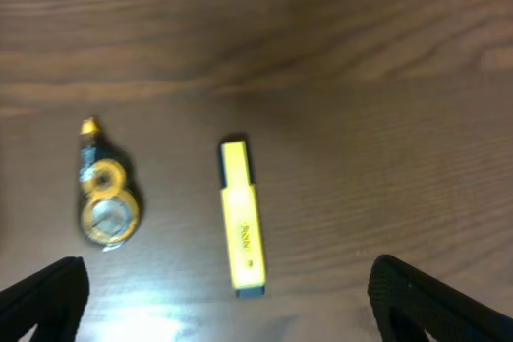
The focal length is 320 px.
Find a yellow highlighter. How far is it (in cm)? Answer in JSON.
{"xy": [245, 248], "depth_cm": 23.8}
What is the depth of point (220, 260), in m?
0.251
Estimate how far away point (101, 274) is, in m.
0.246
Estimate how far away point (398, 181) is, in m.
0.260
